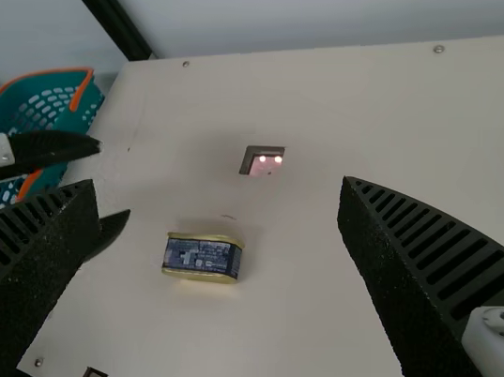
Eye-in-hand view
The width of the can is 0.057 m.
The length of the can is about 0.095 m.
The nearer to the camera, of the can and the teal basket, is the can.
